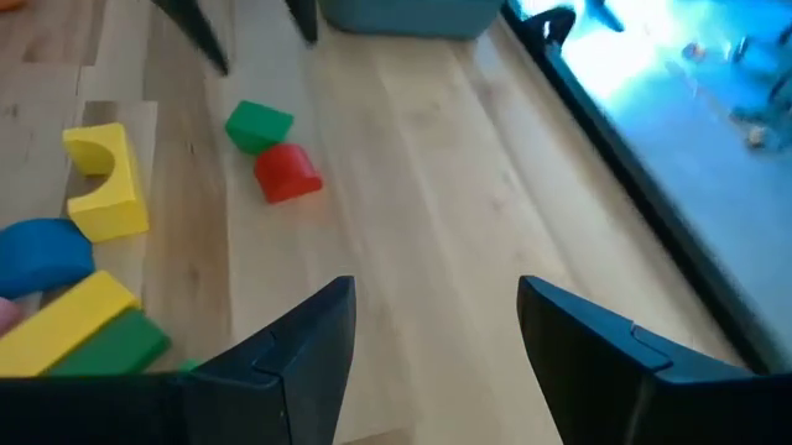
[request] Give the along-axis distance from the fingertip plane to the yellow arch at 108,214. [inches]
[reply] 4.0 in
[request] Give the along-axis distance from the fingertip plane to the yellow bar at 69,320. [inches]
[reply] 2.4 in
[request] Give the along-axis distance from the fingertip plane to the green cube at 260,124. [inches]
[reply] 7.1 in
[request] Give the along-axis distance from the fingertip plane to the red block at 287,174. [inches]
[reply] 6.1 in
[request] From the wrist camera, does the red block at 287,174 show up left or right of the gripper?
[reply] left
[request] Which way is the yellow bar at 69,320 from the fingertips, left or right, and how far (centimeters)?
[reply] left 16.4 cm
